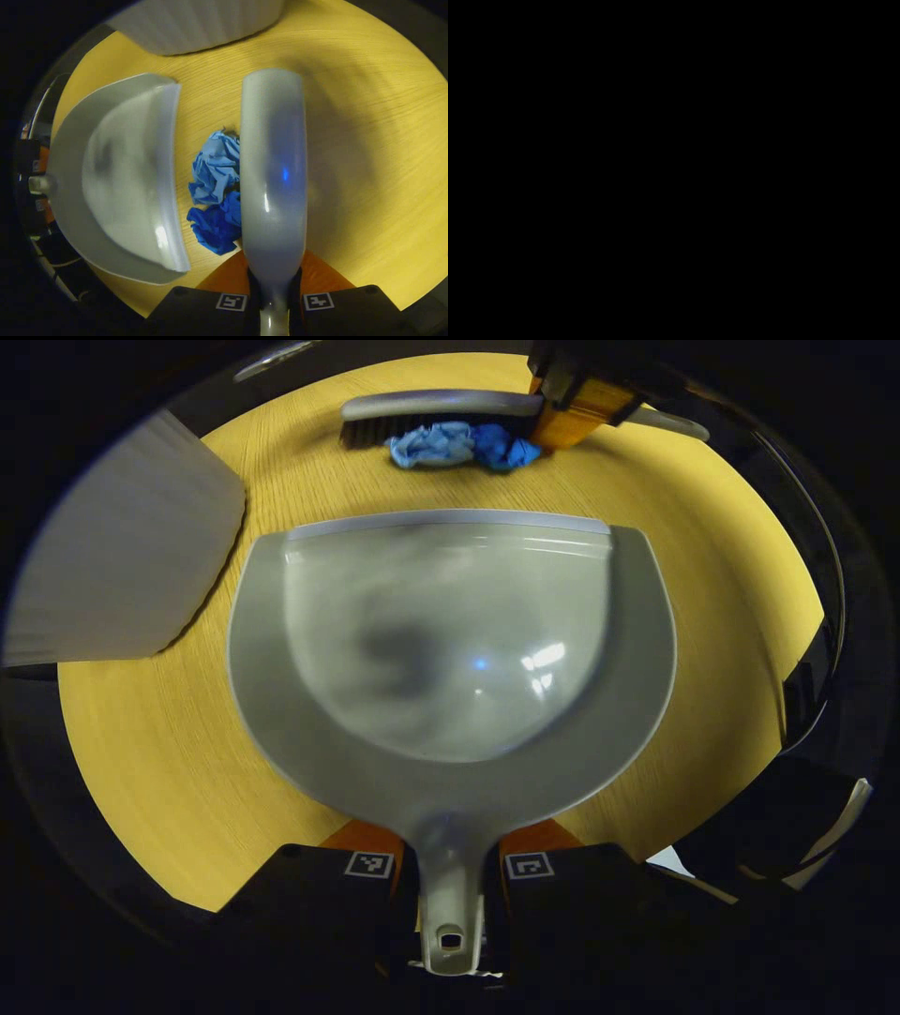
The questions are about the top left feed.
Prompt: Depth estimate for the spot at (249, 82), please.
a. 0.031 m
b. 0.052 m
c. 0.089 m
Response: c. 0.089 m

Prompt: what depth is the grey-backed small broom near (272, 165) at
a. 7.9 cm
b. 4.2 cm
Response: a. 7.9 cm

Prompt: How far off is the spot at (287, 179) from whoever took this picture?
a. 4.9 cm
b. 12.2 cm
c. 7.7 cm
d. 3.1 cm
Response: c. 7.7 cm

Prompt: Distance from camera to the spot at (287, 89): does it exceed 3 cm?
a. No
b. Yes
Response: b. Yes

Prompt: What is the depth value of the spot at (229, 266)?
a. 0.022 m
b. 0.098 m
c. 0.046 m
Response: b. 0.098 m

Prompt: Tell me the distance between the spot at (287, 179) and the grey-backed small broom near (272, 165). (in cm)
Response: 1.0 cm

